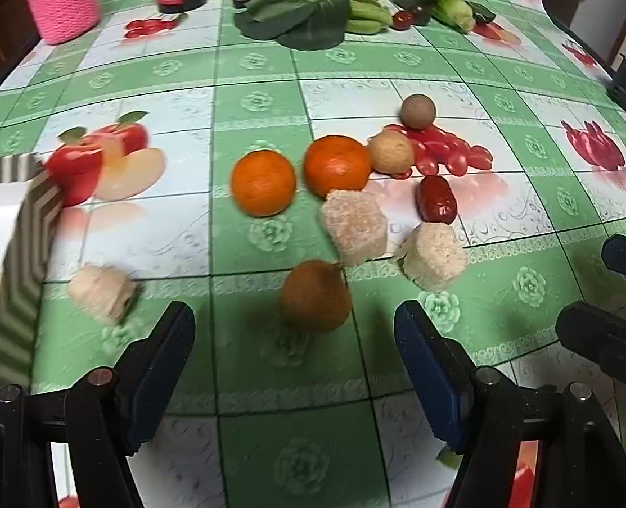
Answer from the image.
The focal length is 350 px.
* **the point at (521,223) distance from viewpoint:** 172 mm
* **the point at (173,233) camera range:** 154 mm
* **the point at (546,178) → the point at (245,391) length:** 219 mm
* **the point at (109,435) depth from viewpoint:** 57 mm
* **farthest of the point at (472,105) and the point at (143,220):** the point at (472,105)
* **farther of the point at (546,178) and the point at (245,391):** the point at (546,178)
* **distance between the point at (173,233) and the point at (109,435):** 111 mm
* **Euclidean distance the point at (521,223) to the point at (143,220):** 203 mm
